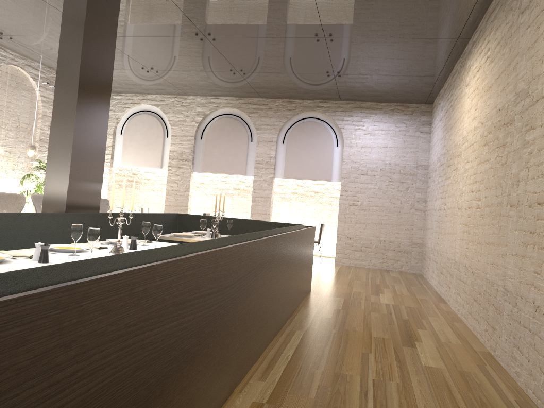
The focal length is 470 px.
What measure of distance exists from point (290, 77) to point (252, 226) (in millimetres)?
3684

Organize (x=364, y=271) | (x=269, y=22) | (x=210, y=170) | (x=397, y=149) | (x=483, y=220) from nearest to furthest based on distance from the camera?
(x=483, y=220), (x=269, y=22), (x=364, y=271), (x=397, y=149), (x=210, y=170)

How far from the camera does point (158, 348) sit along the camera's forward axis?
189 centimetres

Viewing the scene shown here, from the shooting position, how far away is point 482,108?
5675 mm

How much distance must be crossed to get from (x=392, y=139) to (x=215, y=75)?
429 centimetres

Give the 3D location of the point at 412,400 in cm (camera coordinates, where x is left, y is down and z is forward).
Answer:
(-96, 147, 320)

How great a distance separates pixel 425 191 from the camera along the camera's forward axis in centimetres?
1070

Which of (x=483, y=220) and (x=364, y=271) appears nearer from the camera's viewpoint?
(x=483, y=220)

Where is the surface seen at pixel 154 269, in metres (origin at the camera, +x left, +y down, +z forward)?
(0.45, 0.33, 1.81)

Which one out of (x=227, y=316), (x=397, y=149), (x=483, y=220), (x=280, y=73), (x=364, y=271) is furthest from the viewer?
(x=397, y=149)

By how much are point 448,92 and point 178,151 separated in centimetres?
658

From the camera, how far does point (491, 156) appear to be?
5072mm

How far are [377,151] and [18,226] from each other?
8.37 m

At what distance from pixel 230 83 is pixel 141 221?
196 inches

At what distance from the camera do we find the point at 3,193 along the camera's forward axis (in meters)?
8.05

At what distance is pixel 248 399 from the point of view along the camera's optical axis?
3.01 meters

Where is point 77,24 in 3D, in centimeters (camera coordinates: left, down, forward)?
(230, -189, 557)

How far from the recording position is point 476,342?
4.91 m

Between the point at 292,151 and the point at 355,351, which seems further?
the point at 292,151

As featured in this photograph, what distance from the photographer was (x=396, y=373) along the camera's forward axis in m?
3.72

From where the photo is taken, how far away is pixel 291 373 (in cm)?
353

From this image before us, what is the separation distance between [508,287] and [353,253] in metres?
6.83

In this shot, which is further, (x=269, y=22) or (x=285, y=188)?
(x=285, y=188)
